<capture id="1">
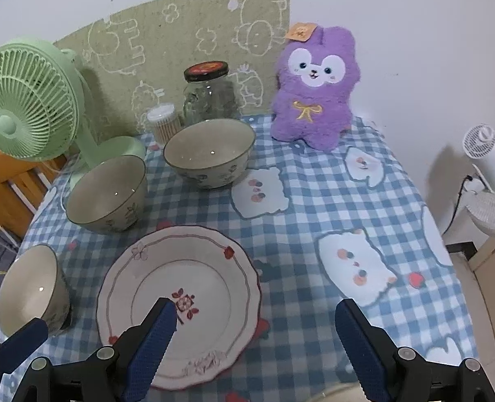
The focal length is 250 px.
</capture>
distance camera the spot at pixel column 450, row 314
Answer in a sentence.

It's roughly 7.8 inches from the lens.

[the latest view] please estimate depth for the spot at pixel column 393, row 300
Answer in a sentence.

The depth is 8.8 inches.

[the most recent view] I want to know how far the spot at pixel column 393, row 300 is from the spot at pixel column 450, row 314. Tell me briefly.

roughly 3.3 inches

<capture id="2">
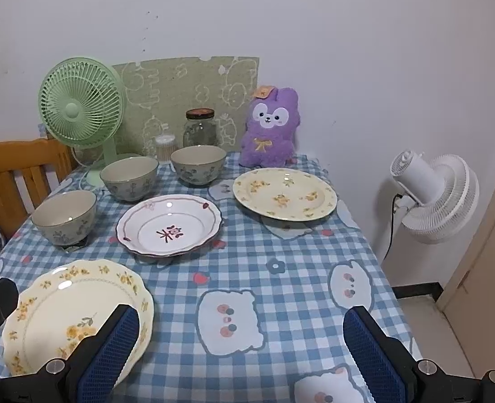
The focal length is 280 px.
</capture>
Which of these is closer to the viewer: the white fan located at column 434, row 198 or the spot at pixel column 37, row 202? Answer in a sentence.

The white fan located at column 434, row 198 is the nearer one.

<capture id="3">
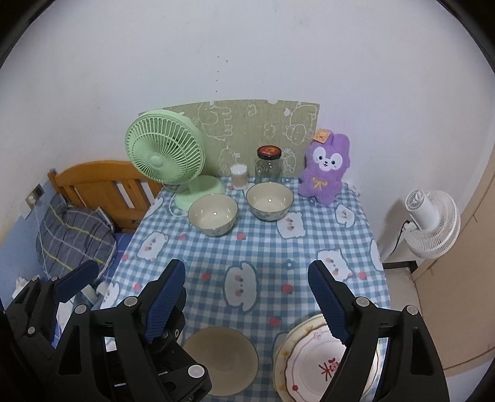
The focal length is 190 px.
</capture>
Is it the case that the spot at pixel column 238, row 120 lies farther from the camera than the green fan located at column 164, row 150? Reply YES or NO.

YES

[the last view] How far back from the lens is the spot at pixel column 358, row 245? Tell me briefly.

Looks like 17.6 inches.

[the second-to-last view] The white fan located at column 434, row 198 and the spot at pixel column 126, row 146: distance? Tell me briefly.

Roughly 35.3 inches.

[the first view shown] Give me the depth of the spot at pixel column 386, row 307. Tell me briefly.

Looks like 8.7 inches.

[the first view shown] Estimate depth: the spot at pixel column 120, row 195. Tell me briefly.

Approximately 13.3 inches.

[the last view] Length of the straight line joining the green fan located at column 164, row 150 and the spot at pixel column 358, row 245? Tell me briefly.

Estimated: 21.0 inches.

